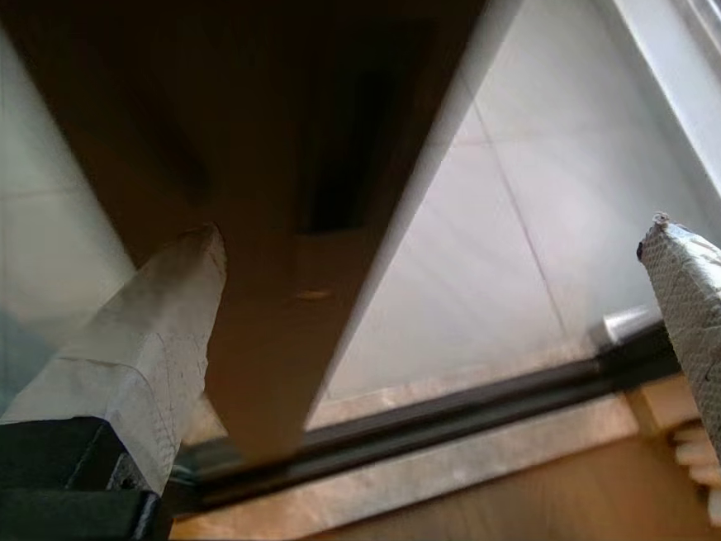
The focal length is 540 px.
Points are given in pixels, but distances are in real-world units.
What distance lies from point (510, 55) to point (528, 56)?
58 mm

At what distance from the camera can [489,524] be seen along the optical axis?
106.7 cm

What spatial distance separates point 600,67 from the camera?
5.379 feet

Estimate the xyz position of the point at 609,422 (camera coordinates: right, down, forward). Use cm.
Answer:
(56.1, 34.4, 117.5)

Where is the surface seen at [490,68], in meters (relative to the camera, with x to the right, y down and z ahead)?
(0.383, -0.594, 1.558)

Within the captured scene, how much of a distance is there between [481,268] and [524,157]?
37.5 cm

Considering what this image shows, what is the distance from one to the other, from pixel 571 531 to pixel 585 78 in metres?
1.276

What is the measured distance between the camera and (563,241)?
1.383 metres

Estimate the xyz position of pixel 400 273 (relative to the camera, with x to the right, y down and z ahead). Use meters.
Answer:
(0.095, 0.009, 1.274)

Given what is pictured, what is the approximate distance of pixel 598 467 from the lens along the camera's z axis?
113.6 cm

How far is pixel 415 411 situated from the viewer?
1.149m

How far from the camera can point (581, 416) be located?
117.2cm

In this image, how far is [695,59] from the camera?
4.696ft

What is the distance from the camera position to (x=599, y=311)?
1.322 meters

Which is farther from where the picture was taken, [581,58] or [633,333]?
[581,58]

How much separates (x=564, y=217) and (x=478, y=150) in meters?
0.294

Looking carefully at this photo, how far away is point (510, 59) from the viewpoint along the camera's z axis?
1586mm

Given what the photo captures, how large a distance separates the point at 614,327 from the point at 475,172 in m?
0.528

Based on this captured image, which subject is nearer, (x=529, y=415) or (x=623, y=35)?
(x=529, y=415)

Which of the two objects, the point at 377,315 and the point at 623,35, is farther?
the point at 623,35

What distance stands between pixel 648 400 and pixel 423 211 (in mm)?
675
